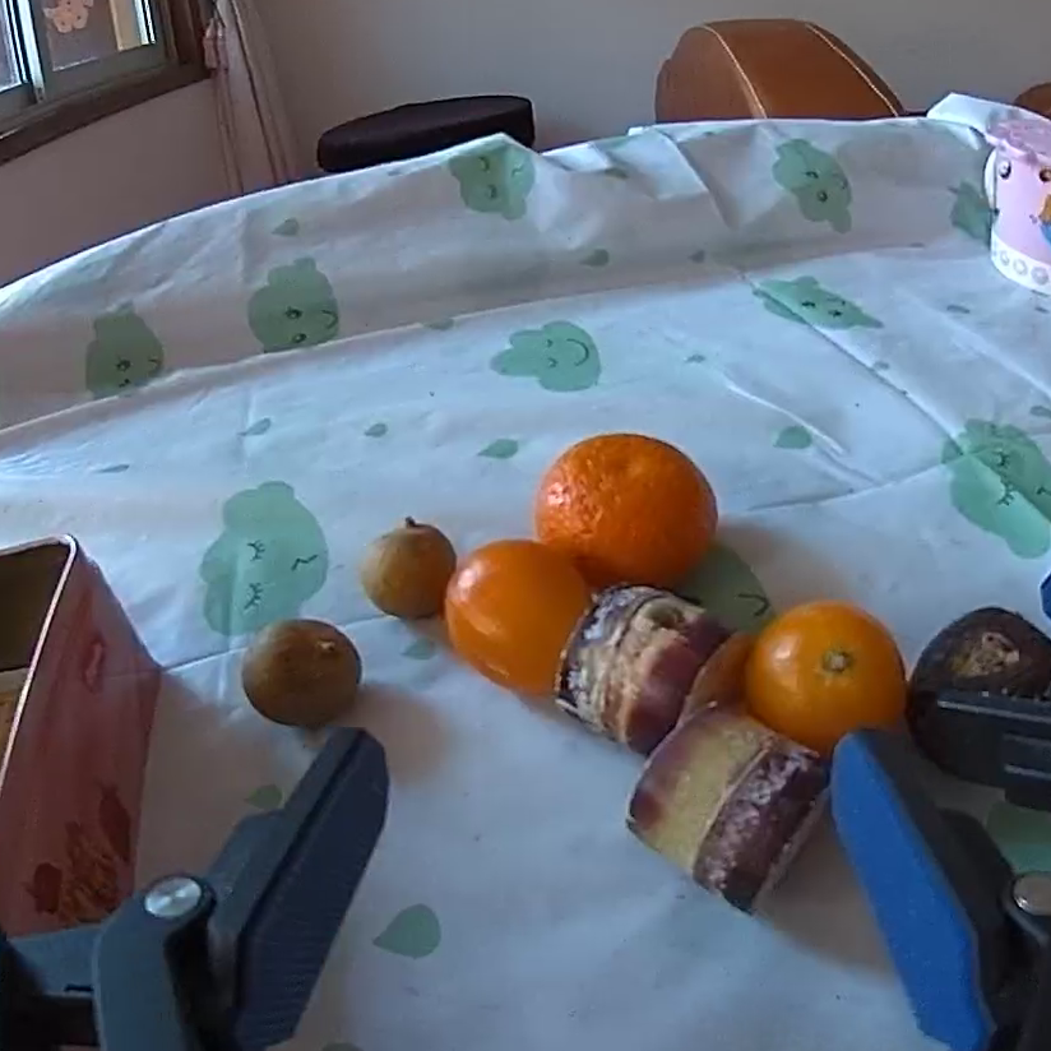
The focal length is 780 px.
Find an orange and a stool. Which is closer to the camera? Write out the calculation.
Orange: at (620, 503), depth ≈ 18.8 cm
Stool: at (415, 129), depth ≈ 172.8 cm
Depths: 18.8 < 172.8
Answer: orange
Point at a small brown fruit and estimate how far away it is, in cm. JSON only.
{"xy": [301, 670], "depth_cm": 16.6}
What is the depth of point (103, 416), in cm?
29.6
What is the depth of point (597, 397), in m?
0.283
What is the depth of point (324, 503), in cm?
24.2
